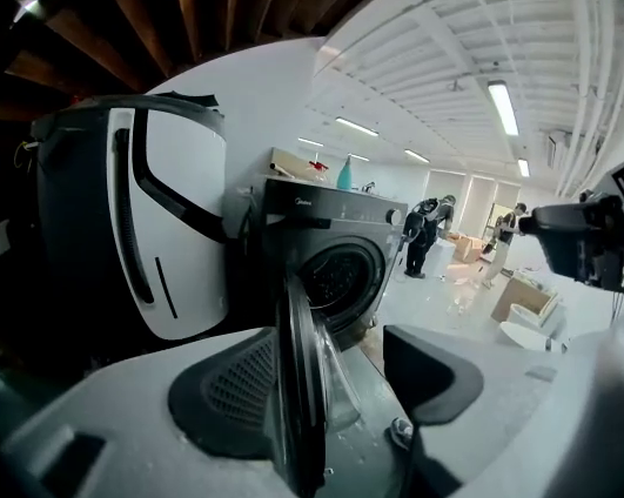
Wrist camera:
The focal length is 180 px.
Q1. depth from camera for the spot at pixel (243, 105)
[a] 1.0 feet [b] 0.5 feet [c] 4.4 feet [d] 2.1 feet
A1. c

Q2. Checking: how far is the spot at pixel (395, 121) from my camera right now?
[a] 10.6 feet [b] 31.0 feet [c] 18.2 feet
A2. a

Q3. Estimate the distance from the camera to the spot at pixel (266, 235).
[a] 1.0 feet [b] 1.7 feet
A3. b

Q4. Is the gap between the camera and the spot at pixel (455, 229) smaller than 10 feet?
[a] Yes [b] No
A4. b

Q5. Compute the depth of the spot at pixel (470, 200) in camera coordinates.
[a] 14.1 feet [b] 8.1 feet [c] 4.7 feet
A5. a

